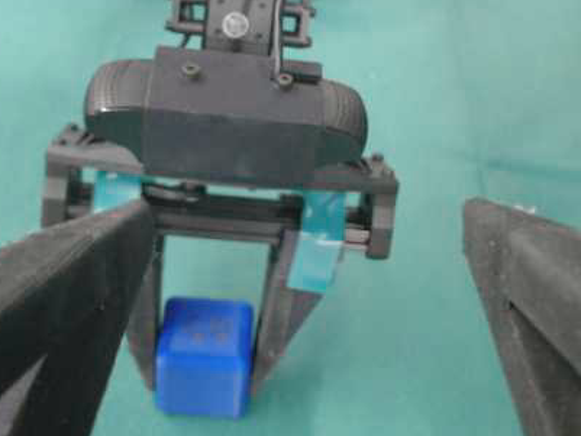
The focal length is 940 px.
Work out how far the point at (394,344) is from the camera's viewpoint.
a: 0.28 m
b: 0.45 m

b: 0.45 m

Work out how far the point at (262,375) is from the camera's viewpoint.
a: 0.39 m
b: 0.25 m
c: 0.61 m

a: 0.39 m

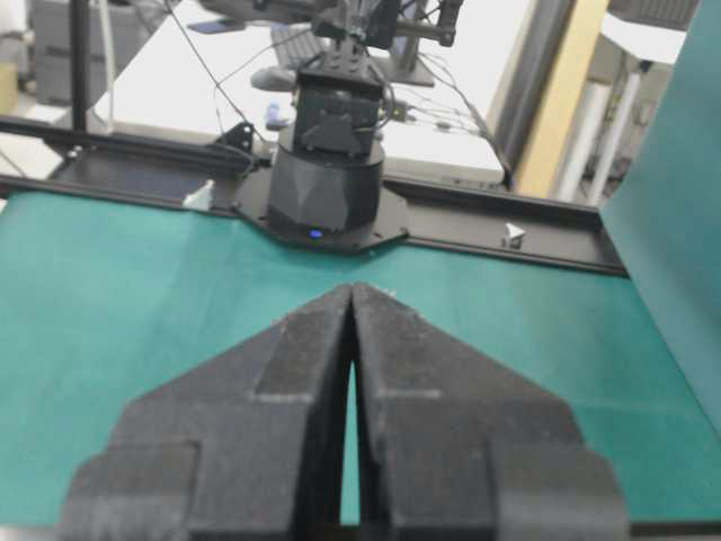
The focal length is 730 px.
Work out how far the point at (97,339) is from the camera's viewpoint.
a: 0.56 m
b: 2.38 m
c: 1.16 m
d: 4.91 m

a: 0.56 m

Work out how far the point at (340,218) is from the camera's viewpoint.
a: 0.75 m
b: 0.39 m

a: 0.75 m

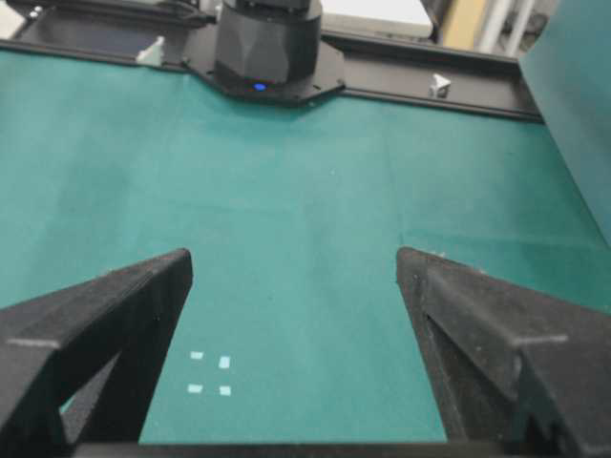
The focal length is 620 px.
Work out how far the point at (453,345) is from the camera's viewpoint.
a: 0.13 m
b: 0.55 m
c: 0.26 m
d: 0.06 m

a: 0.13 m

Work out how far the point at (380,204) is from the camera's viewpoint.
a: 5.73 m
b: 0.59 m
c: 2.69 m
d: 1.26 m

b: 0.59 m

